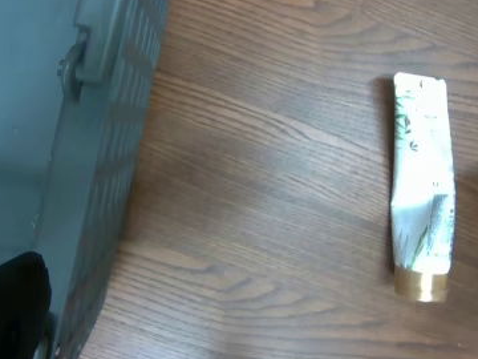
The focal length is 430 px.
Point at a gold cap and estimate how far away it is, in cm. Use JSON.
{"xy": [421, 287], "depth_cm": 39.1}
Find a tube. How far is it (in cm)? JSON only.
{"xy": [424, 182], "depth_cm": 40.1}
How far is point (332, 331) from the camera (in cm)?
43.1
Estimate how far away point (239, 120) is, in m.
0.430
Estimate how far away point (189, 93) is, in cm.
42.8
